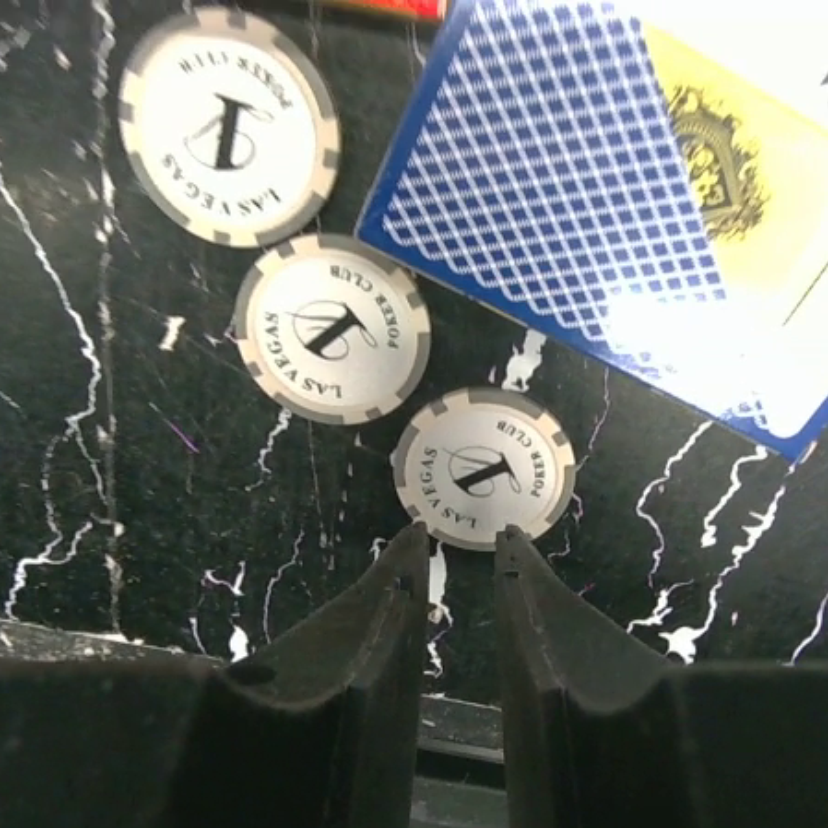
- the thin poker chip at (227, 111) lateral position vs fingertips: left by 4.2 cm
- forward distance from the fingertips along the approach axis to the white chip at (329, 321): 3.2 cm
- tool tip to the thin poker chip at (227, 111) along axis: 4.8 cm
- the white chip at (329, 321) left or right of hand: left
